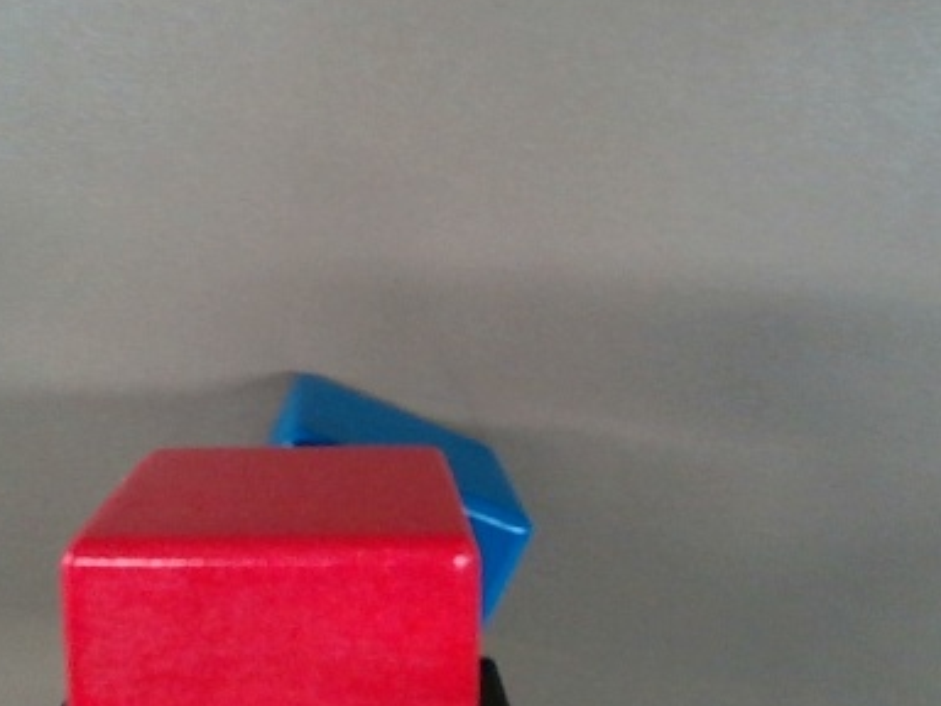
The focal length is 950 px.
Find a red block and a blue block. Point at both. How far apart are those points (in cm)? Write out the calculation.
Red block: at (273, 604), depth ≈ 11.4 cm
Blue block: at (322, 410), depth ≈ 20.1 cm
Gap in the image plane ≈ 1.9 cm
Depth gap = 20.1 - 11.4 = 8.7 cm
Total distance = √(gap in the image plane² + depth gap²) = √(1.9² + 8.7²) = 8.9 cm
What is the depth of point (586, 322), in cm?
21.6
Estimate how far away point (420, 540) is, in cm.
11.5
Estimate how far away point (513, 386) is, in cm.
21.9
